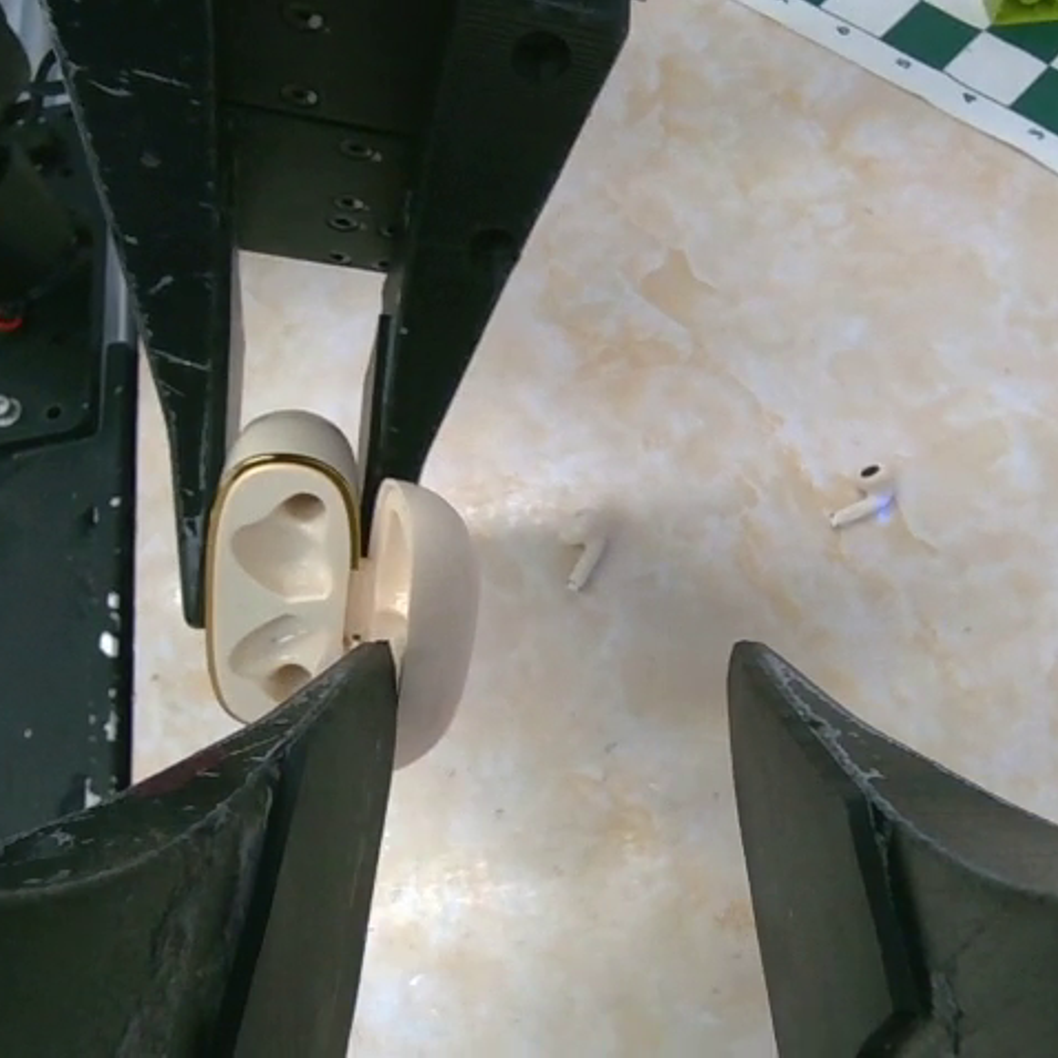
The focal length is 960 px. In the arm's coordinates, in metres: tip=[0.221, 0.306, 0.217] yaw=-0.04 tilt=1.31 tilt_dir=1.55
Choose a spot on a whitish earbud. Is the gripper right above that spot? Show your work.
Whitish earbud: at (873, 481)
Spot straight below the gripper: (597, 844)
Gap right in the image ≈ 0.106 m
Gap up in the image ≈ 0.130 m
Image right, in the arm's axes = (cos(yaw), sin(yaw)) = (cos(-0.04), sin(-0.04)) = (0.999, -0.040)
Image up, in the arm's axes = (-sin(yaw), cos(yaw)) = (0.040, 0.999)
Move = gap right × image right + gap up × image up = 0.106 × (0.999, -0.040) + 0.130 × (0.040, 0.999) = (0.111, 0.126) m
Target = tip + move = (0.221, 0.306) + (0.111, 0.126) = (0.332, 0.432) m
Length of the move = √(0.111² + 0.126²) = 0.168 m
Lined up (within 0.02 m)? 0.168 ≥ 0.02, so no
